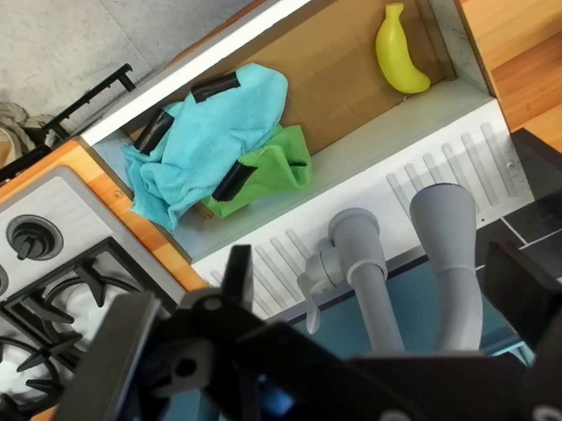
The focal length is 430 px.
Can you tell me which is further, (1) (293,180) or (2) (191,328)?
(1) (293,180)

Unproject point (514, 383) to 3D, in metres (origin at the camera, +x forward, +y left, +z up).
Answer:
(0.085, -0.047, -0.035)

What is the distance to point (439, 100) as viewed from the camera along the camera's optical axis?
418mm

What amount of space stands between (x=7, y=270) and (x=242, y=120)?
0.879 feet

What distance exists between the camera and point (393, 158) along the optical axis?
39.2 cm

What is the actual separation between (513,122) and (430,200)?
18.6 centimetres

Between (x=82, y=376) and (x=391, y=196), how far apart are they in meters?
0.355

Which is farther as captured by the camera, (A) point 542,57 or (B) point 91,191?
(B) point 91,191

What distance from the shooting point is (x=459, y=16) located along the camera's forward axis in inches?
13.01

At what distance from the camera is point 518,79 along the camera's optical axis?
13.48 inches

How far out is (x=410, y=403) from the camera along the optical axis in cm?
7.3

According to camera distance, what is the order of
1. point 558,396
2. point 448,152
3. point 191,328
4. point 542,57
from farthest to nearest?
1. point 448,152
2. point 542,57
3. point 191,328
4. point 558,396

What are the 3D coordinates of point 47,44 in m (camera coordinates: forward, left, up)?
(0.873, 0.464, 0.331)

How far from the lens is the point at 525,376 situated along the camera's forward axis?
0.250 feet

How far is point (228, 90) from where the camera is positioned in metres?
0.429

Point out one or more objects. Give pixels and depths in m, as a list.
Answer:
- nozzle (451, 259): 0.216 m

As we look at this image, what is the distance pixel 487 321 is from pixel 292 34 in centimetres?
30.7

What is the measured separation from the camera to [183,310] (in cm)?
11.7
